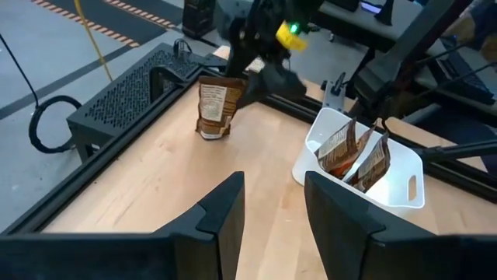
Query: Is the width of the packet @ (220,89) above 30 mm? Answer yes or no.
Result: Yes.
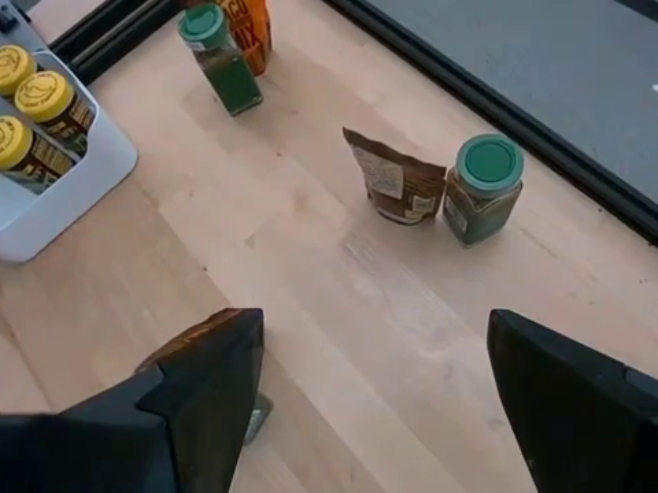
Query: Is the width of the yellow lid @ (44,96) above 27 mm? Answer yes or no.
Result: Yes.
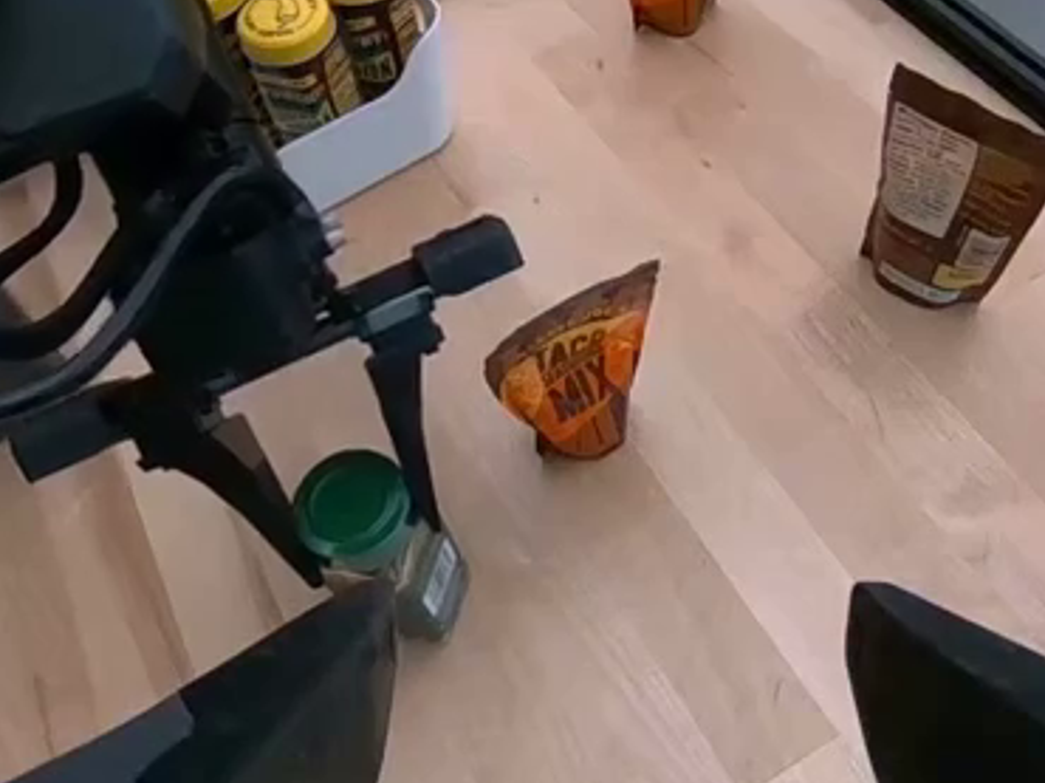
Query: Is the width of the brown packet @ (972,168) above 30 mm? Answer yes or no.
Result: Yes.
